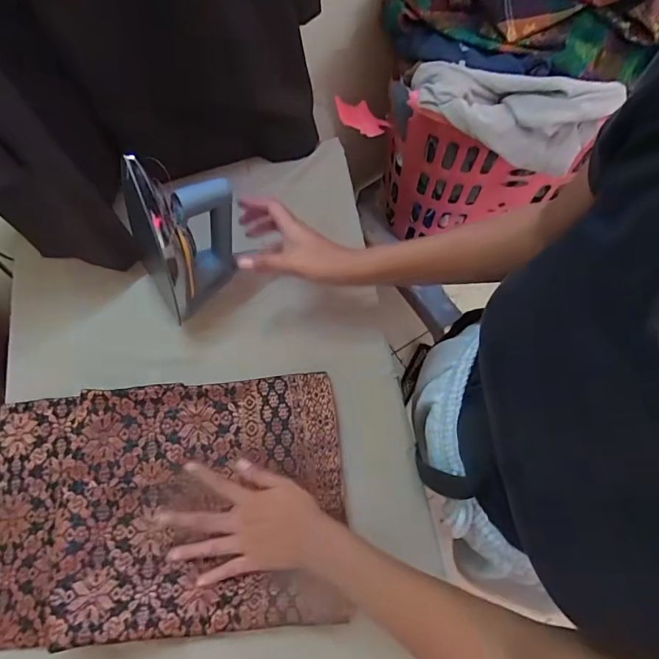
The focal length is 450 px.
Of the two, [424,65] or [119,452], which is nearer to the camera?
[119,452]

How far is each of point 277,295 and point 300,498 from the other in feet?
0.82

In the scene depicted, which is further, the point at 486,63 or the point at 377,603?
the point at 486,63

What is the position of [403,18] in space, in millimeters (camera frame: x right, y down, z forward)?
(103, -431, 630)

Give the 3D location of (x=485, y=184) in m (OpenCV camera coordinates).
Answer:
(0.258, -0.239, 0.751)

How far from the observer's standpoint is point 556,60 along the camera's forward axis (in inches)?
22.90

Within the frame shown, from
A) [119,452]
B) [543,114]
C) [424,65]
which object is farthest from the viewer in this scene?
[424,65]

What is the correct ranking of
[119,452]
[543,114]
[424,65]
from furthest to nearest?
[424,65] → [543,114] → [119,452]

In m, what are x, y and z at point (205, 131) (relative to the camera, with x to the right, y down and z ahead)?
(-0.156, -0.248, 0.570)

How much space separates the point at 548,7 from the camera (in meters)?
0.61

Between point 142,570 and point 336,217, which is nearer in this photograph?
point 142,570

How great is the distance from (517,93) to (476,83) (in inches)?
2.16

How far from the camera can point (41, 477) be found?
0.51 metres

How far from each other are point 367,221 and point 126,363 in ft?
2.15

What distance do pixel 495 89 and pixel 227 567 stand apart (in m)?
0.65

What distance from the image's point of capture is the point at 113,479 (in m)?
0.49

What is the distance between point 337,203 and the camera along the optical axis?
0.71 meters

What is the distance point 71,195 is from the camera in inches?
17.86

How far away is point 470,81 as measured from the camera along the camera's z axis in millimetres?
594

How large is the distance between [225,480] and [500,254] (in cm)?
37.4

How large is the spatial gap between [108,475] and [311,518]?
22.8 cm

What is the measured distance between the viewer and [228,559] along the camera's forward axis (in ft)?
1.53

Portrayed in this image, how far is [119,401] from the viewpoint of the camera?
50.9 cm
